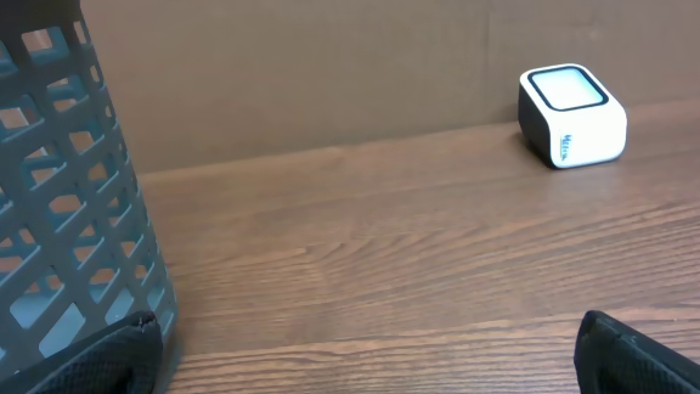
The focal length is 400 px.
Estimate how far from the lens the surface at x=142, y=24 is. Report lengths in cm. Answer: The surface at x=142, y=24 sits about 56.9 cm away.
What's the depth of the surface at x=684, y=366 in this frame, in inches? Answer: It's about 2.4 in away.
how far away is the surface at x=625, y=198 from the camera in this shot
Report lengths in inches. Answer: I'd estimate 15.4 in.
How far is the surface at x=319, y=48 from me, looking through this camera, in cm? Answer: Estimated at 57.0 cm.
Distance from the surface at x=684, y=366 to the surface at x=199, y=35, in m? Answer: Around 0.634 m.
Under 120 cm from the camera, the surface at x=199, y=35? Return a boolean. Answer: true
